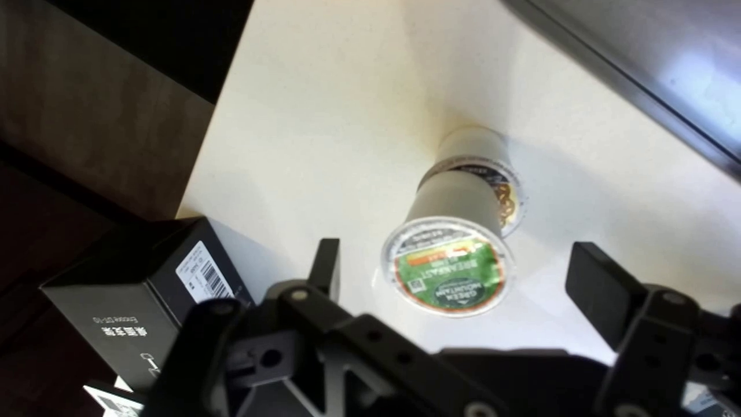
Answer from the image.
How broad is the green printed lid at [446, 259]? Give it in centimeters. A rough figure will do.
5 cm.
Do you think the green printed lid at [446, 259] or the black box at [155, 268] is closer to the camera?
The green printed lid.
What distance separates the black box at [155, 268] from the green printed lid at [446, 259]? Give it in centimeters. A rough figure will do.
19 cm.
